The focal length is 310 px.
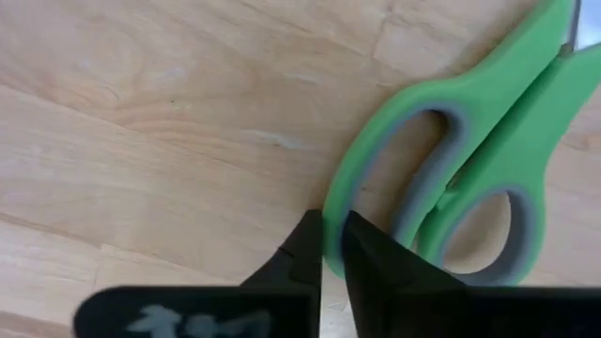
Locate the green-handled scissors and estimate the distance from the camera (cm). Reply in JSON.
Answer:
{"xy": [470, 149], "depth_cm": 9.4}

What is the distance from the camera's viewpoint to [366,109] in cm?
9.4

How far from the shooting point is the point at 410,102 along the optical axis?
87 millimetres

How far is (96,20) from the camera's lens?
0.080 metres

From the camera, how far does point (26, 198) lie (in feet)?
0.318

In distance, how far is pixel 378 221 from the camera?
10.7 centimetres

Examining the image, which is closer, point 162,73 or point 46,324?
point 162,73

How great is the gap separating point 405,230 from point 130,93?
96 mm

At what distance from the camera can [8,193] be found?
0.096 metres

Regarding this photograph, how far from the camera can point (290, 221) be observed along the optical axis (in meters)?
0.107

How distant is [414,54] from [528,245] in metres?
0.081

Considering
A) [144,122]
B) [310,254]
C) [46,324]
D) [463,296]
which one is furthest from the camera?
[46,324]

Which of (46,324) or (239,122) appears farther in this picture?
(46,324)

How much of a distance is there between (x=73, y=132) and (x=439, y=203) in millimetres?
118

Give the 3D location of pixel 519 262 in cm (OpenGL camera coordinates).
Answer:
(8.1, -3.4, -11.0)

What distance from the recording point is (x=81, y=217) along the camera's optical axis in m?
0.101

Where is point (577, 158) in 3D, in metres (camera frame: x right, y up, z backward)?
(0.097, 0.004, -0.105)

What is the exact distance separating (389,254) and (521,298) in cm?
3.7
